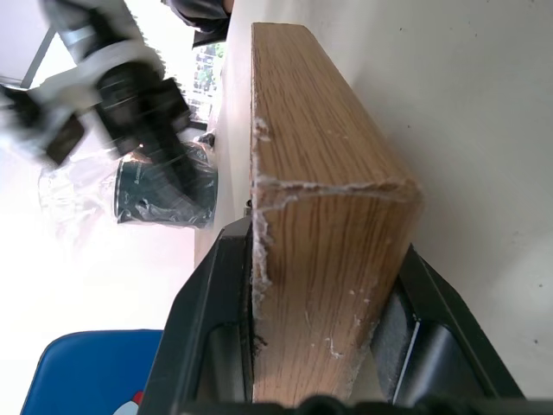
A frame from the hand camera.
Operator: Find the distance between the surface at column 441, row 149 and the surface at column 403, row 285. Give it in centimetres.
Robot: 5.2 cm
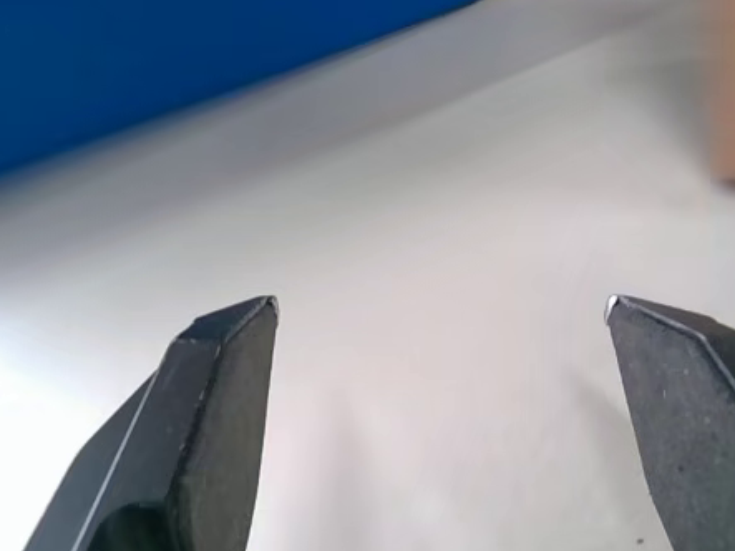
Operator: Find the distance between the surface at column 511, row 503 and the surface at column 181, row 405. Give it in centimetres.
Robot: 7.6 cm
